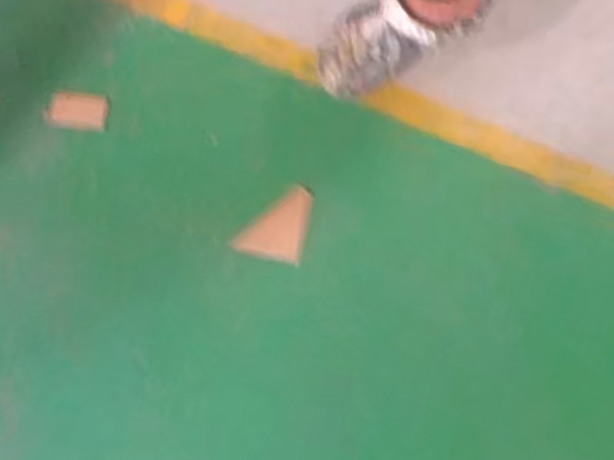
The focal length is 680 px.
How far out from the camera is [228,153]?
974mm

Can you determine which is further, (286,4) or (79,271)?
(286,4)

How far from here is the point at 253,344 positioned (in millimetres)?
927

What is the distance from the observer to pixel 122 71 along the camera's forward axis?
987mm

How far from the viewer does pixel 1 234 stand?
93.0cm

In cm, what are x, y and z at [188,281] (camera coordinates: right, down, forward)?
(-16.3, 7.1, 93.1)

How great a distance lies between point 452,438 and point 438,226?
0.932ft

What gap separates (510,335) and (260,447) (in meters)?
0.361

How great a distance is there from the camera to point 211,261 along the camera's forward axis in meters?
0.942

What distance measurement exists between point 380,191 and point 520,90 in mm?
253

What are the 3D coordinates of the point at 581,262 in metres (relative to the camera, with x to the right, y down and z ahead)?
(0.365, 0.044, 0.919)

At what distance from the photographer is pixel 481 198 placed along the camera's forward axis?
0.958 m

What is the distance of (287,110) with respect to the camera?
987 mm

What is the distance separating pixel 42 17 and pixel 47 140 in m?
0.192

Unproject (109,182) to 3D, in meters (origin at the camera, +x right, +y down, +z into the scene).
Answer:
(-0.282, -0.068, 0.956)

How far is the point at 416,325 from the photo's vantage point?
92.4 centimetres

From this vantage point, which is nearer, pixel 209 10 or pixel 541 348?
pixel 541 348

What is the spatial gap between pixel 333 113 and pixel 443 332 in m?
0.347

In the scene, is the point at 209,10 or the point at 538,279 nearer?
the point at 538,279

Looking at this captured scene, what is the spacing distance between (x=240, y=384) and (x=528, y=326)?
1.281 feet

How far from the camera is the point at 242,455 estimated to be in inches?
35.06
